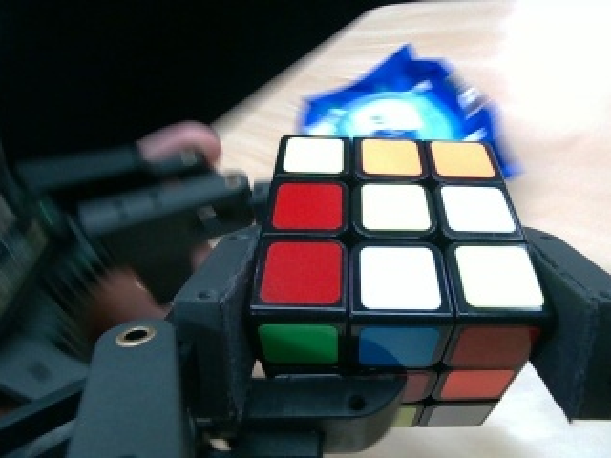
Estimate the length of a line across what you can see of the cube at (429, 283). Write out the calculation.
Actual span ~ 5.0 cm
Opposite edges: (254, 277), (540, 288)
Span in the image = sqrt((540 - 254)**2 + (288 - 277)**2) = 286 px
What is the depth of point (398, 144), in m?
0.098
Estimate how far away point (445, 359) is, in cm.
7.4
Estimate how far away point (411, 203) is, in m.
0.085
